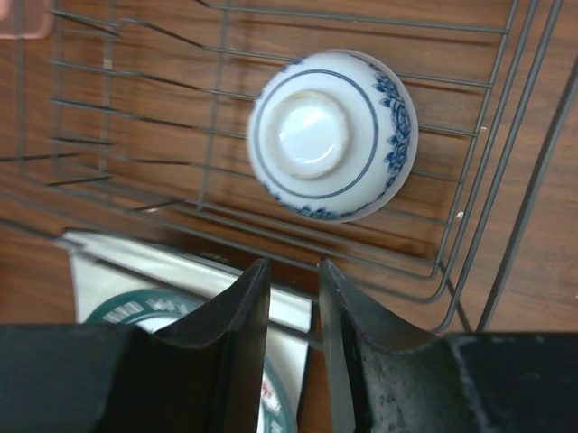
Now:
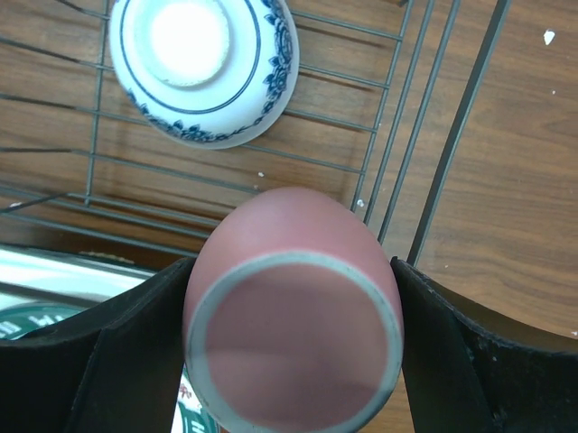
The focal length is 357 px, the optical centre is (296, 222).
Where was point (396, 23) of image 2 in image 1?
[503, 16]
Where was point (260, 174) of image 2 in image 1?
hidden
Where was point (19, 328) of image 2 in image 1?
[143, 308]
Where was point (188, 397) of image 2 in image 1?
[268, 397]
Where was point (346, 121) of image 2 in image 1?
[444, 127]
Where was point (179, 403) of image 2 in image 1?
[262, 403]
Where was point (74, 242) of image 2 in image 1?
[190, 243]
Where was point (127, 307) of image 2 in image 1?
on the gripper
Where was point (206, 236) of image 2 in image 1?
[299, 244]
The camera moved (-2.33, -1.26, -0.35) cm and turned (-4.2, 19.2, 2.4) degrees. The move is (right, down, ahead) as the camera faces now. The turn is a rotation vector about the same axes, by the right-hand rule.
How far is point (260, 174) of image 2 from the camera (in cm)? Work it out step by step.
In image 1: hidden, so can't triangulate
Depth by eye ≈ 27.7 cm
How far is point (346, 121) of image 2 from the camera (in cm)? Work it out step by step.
In image 1: (444, 127)
Lens distortion: small
With the camera's turn undone = (444, 127) rotated by (4.2, -19.2, -2.4) degrees = (314, 103)
Disparity in x = 314 - 346 = -32 px
Pixels from centre = 314 - 296 = 18 px
Depth = (focal length · move right - pixels from centre · move ahead) / disparity = (357 · (-2.33) - 18 · (-0.35)) / (-32) = (-831.81 - (-6.3)) / (-32) = -825.51 / (-32) = 25.8 cm
